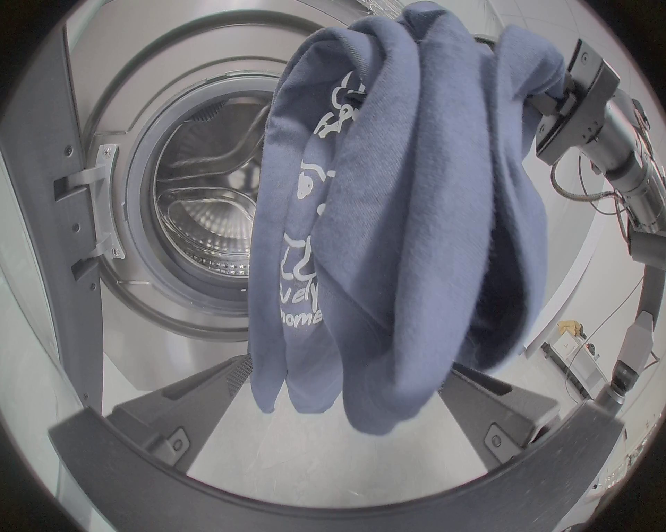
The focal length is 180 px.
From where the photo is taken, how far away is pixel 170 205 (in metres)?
0.347

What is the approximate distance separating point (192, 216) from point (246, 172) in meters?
0.184

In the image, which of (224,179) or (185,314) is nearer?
(185,314)

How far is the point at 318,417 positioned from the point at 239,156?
71.0cm

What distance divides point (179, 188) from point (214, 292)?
1.045 ft

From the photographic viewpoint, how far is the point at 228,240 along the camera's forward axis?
462 mm

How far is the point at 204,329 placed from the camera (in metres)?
0.249

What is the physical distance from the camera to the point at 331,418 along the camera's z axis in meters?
0.414

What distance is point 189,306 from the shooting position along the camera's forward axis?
0.721ft

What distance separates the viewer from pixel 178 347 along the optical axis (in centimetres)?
23.9

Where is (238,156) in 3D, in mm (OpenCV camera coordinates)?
(-224, -266, 363)

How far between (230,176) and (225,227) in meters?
0.138

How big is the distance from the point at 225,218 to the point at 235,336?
0.325 metres

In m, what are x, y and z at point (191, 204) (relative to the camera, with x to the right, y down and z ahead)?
(-0.362, -0.159, 0.381)

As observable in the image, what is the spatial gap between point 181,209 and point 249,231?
197 millimetres

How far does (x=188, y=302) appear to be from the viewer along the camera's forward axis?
0.712ft

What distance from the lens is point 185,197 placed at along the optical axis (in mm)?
365

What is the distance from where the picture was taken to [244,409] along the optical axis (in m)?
0.357

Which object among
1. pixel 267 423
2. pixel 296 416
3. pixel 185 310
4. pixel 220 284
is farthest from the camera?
pixel 296 416

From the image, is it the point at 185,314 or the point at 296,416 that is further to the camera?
the point at 296,416

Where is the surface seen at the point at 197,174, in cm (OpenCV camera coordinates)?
(-33.1, -22.7, 35.2)

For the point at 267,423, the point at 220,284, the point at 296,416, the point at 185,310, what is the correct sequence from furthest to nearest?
the point at 296,416 > the point at 267,423 > the point at 220,284 > the point at 185,310
